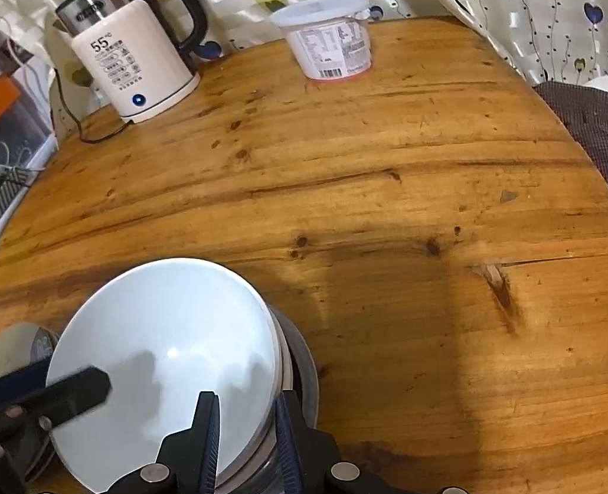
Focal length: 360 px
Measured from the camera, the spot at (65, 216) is 15.5 inches away.
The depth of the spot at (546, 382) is 6.1 inches.
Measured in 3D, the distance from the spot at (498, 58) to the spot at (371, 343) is 16.2 inches.
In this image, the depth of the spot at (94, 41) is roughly 15.3 inches.
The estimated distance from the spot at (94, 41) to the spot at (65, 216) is 10.1 inches.
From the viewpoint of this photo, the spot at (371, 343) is 7.7 inches away.
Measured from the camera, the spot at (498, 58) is 14.7 inches away.
